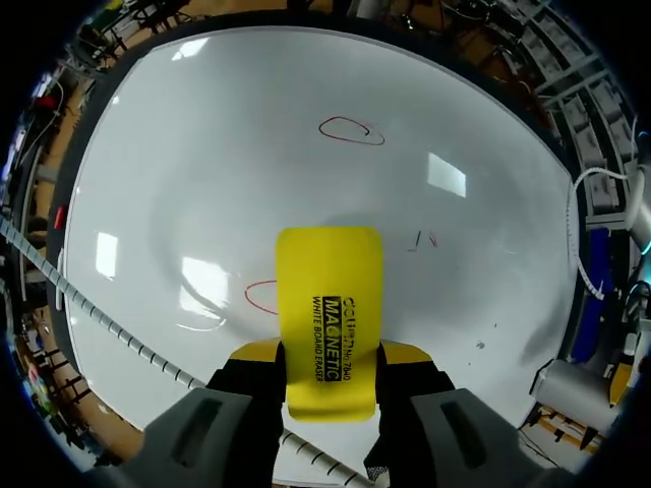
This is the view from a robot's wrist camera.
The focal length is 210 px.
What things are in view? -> Yellow eraser, gripper, whiteboard, striped cable, red and dark marks, storage bins
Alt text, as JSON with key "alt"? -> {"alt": "A gripper holds a yellow magnetic eraser above a whiteboard with a few pen marks."}
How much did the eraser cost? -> The photo doesn't show what the eraser cost.
How far from the eraser near x=331, y=315 is the whiteboard near x=202, y=153 in centimeters? -> ~16.8 centimeters
Please tell me the depth of the eraser near x=331, y=315 as seen from the camera. [centimeters] -> ~8.6 centimeters
